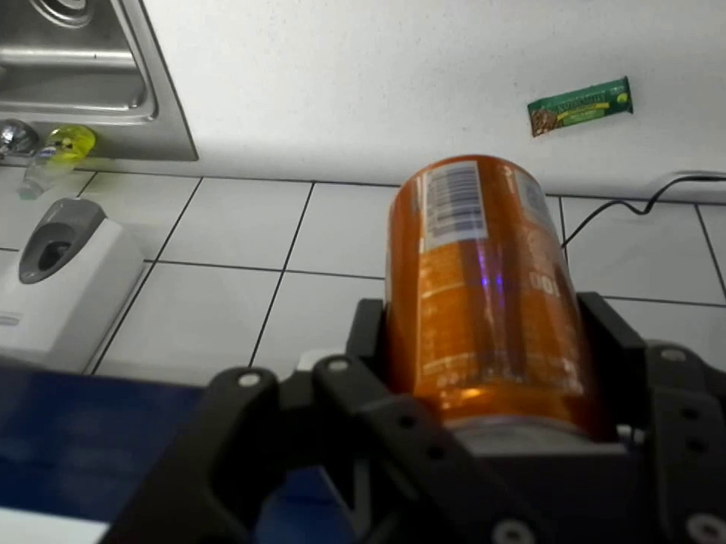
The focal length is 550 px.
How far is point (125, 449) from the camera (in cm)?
27.4
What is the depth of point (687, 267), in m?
0.783
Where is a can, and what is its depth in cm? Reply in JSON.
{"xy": [486, 338], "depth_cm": 12.6}
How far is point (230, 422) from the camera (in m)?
0.101
